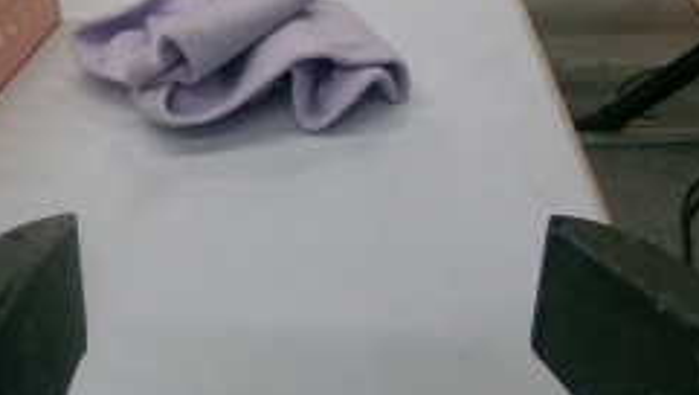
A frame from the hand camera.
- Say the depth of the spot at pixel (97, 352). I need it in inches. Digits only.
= 6.2
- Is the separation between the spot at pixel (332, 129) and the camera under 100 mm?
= nope
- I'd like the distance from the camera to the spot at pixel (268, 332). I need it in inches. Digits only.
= 6.3
